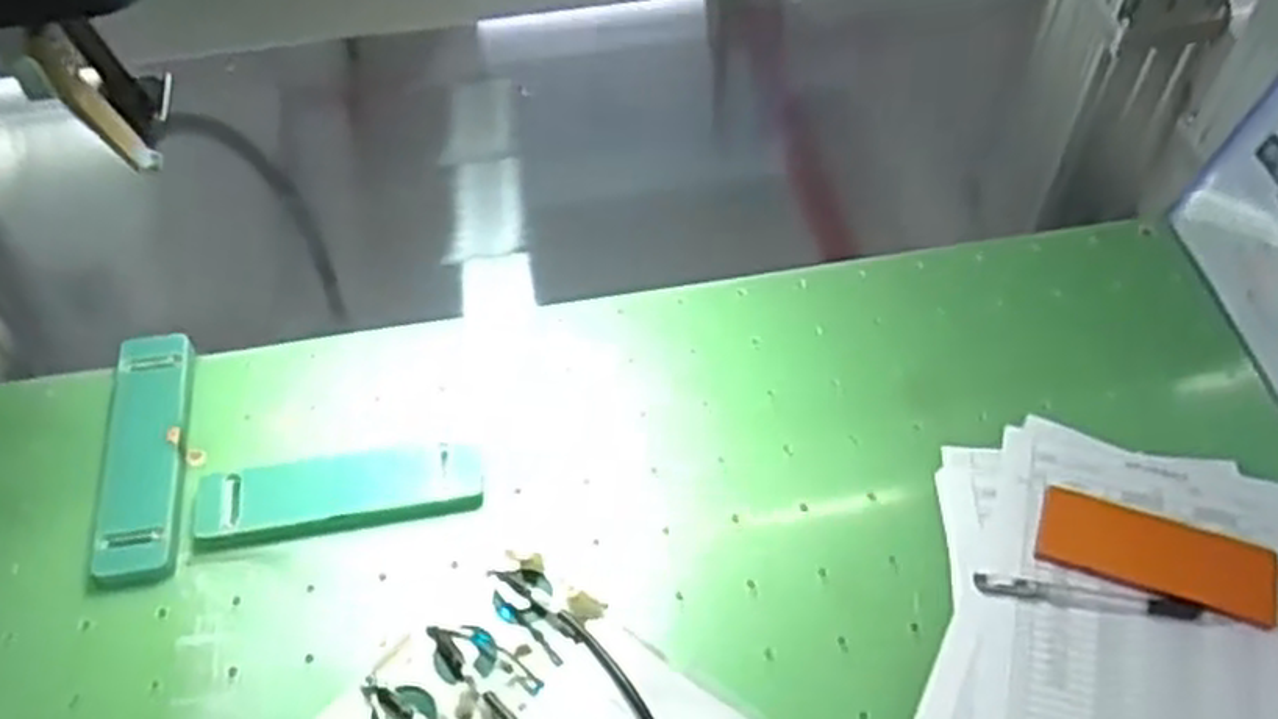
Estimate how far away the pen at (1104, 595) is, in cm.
71.1
